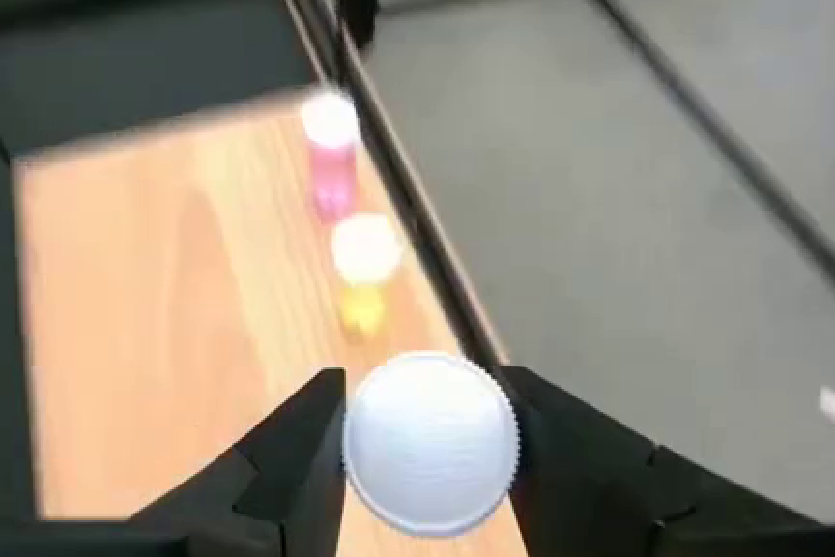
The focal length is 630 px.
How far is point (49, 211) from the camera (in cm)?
34.4
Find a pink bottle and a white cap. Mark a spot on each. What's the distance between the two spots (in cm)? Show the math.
Pink bottle: at (327, 113), depth: about 30.0 cm
White cap: at (430, 432), depth: about 9.0 cm
Offset in the image plane: about 10.6 cm
Depth offset = 30.0 - 9.0 = 21.0 cm
Straight-line distance = sqrt(offset in the image plane^2 + depth offset^2) = sqrt(10.6^2 + 21.0^2) = 23.5 cm
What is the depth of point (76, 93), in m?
0.457
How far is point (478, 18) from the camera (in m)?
1.906
